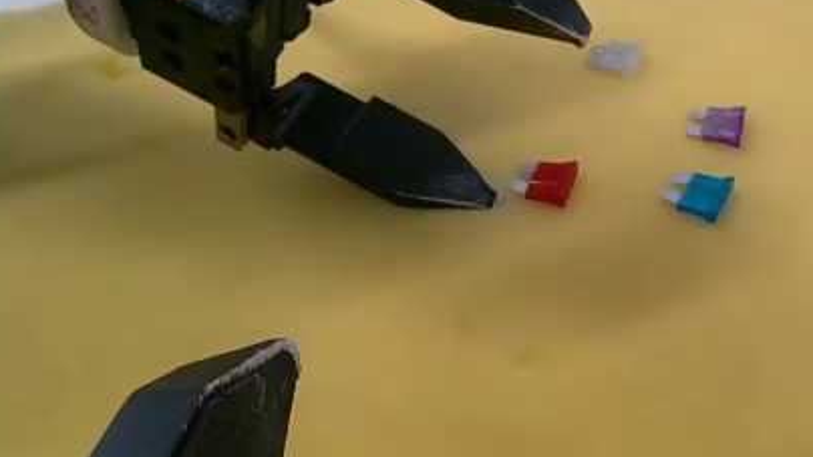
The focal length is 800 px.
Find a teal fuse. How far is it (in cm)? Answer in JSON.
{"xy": [701, 196], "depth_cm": 23.8}
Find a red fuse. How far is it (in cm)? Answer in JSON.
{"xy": [548, 180], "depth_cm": 24.2}
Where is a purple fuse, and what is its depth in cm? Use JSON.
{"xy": [719, 125], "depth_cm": 26.5}
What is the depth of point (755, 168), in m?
0.250
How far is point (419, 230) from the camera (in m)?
0.233
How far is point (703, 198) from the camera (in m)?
0.237
